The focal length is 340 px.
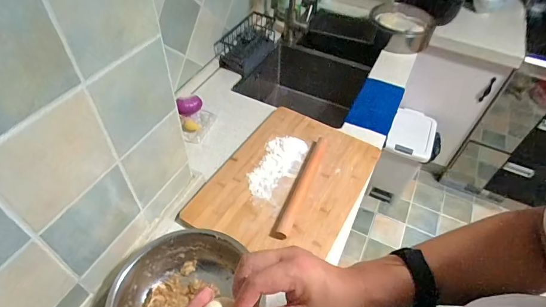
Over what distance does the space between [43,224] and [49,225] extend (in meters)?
0.01

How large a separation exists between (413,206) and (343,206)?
1.12m

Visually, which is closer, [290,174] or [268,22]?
[290,174]

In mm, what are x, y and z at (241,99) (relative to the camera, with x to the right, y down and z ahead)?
(-98, -166, 1037)

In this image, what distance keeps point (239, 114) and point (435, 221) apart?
48.20 inches

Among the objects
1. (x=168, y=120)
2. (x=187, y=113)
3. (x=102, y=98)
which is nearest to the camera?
(x=102, y=98)

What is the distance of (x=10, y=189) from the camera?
39.5 cm

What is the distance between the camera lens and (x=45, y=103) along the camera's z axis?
393 mm

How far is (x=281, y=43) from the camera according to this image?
1.36 metres

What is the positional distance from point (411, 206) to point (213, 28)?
1294 millimetres

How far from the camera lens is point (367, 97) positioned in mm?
1072

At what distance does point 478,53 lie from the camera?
1383 mm

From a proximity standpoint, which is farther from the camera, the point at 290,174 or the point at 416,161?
the point at 416,161

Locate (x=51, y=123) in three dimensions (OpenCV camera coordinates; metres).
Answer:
(-0.267, -0.036, 0.408)

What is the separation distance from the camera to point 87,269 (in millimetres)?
576

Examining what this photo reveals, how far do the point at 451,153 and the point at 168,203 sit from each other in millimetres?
1475

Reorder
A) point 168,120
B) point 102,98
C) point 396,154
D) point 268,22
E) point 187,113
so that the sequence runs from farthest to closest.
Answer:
point 396,154, point 268,22, point 187,113, point 168,120, point 102,98

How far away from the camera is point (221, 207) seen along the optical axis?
753 mm

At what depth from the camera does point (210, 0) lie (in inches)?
40.74

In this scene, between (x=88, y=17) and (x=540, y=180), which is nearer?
(x=88, y=17)

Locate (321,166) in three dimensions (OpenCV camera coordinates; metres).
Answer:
(0.120, 0.032, 0.848)

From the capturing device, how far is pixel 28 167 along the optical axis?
0.41 meters

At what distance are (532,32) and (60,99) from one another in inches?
72.30
